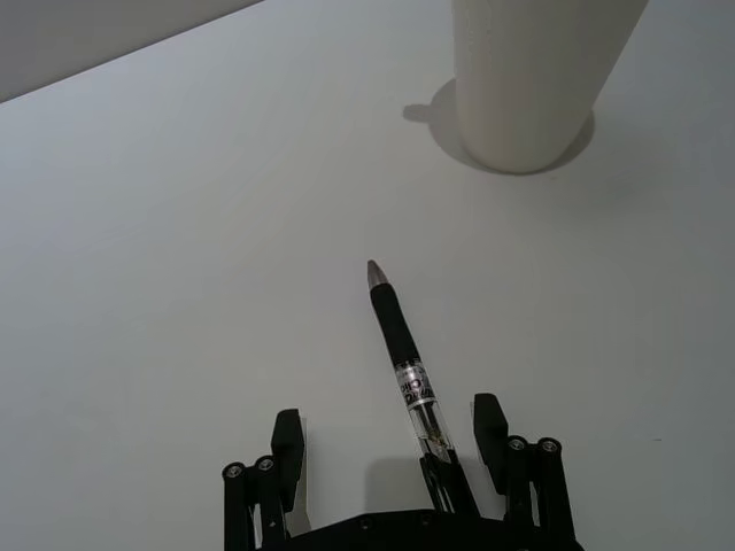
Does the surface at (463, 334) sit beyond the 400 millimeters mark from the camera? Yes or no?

no

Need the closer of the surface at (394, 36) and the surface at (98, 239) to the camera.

the surface at (98, 239)

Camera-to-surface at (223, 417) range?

approximately 186 millimeters

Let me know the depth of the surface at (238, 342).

approximately 201 millimeters

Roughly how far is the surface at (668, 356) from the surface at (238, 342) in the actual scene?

approximately 185 millimeters

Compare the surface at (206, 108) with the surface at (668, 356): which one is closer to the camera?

the surface at (668, 356)

